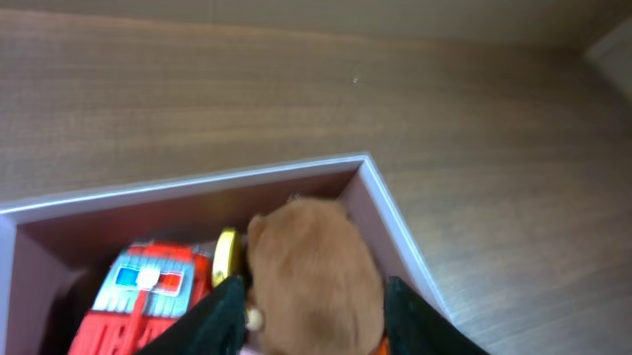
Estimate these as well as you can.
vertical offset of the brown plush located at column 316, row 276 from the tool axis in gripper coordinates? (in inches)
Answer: It's 2.0 inches down in the gripper's frame.
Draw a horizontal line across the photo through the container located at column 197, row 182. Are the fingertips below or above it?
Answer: In the photo, the fingertips are below the container located at column 197, row 182.
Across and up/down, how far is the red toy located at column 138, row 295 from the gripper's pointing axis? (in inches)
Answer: It's 3.3 inches left and 1.8 inches down in the gripper's frame.
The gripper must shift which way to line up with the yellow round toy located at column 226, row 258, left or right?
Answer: Left, judging by the image.
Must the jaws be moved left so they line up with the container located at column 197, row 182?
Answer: yep
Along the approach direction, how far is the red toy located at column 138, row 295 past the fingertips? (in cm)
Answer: 4.1 centimetres ahead.
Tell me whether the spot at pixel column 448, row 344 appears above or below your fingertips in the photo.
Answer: In the photo, the spot at pixel column 448, row 344 is below the fingertips.
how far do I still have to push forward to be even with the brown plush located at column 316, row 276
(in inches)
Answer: 2.3 inches ahead.
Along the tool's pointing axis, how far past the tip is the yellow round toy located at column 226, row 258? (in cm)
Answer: About 8.2 centimetres.
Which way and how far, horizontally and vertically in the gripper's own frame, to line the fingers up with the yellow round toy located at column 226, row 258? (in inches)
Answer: Shift 2.1 inches left and 2.2 inches down.
